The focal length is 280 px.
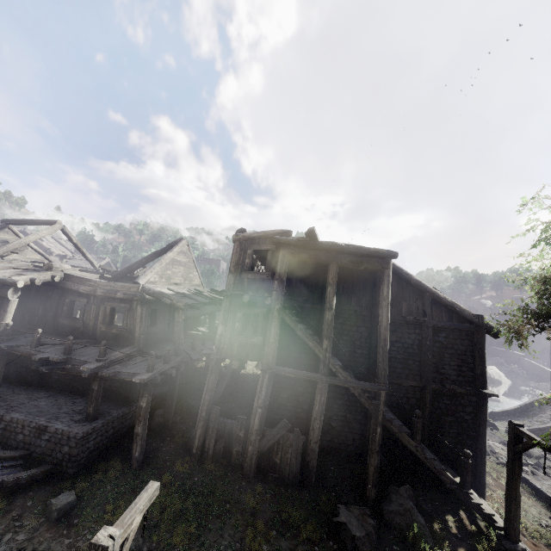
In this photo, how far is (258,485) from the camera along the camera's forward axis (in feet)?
33.6

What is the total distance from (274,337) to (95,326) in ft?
30.1

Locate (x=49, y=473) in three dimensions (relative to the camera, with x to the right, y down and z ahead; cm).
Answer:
(-797, 697, 972)

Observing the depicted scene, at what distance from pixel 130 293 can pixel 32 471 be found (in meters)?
7.27

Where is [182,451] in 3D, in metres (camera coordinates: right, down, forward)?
(-3.94, 7.42, 11.62)

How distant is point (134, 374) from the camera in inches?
425

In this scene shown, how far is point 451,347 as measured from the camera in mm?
13055

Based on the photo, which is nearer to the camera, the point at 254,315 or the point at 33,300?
the point at 33,300

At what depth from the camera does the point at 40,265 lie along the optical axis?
56.5 feet

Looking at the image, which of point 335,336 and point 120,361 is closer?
point 120,361

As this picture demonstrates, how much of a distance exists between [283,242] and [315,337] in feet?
14.6

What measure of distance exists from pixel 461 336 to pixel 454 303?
5.16 feet

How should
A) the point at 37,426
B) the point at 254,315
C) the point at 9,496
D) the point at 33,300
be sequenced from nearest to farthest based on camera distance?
1. the point at 9,496
2. the point at 37,426
3. the point at 33,300
4. the point at 254,315

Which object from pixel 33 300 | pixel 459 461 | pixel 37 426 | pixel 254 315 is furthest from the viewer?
pixel 254 315

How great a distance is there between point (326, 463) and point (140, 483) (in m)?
7.46

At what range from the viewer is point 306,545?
8633 mm

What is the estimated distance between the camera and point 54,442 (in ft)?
32.6

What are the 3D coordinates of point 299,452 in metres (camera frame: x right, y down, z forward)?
(0.93, 6.96, 10.84)

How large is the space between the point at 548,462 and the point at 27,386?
105 ft

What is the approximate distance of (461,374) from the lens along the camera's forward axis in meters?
12.9

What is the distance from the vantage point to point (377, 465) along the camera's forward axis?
10.6 m

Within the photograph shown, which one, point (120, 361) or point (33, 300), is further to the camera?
point (33, 300)

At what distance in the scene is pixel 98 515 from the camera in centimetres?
867
